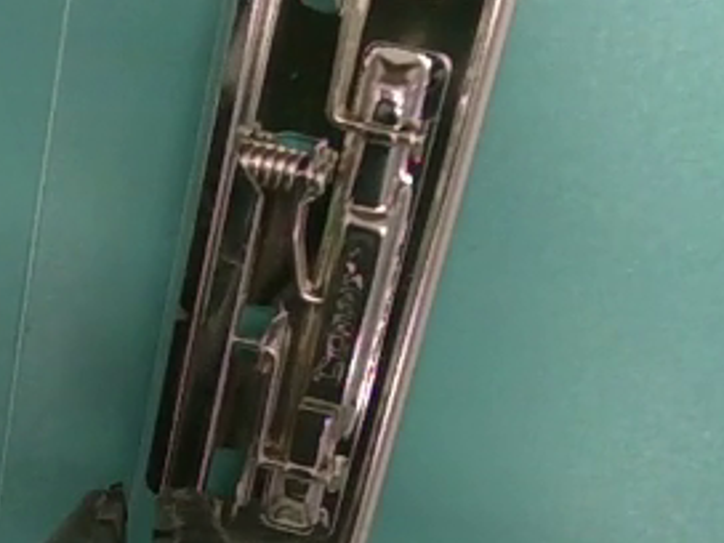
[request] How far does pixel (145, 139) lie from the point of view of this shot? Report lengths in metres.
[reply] 0.154 metres
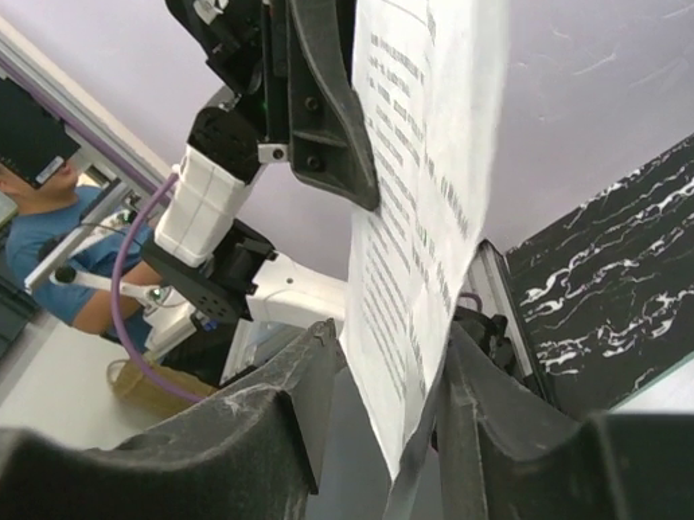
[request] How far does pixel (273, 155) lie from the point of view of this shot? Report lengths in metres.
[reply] 0.317 metres
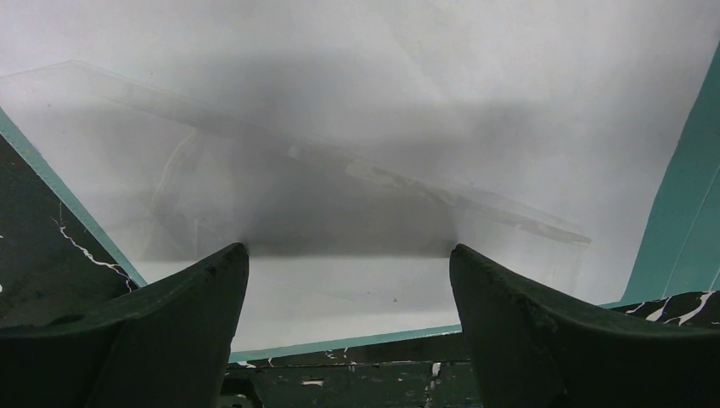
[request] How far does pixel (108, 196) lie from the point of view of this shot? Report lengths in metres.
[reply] 0.132 metres
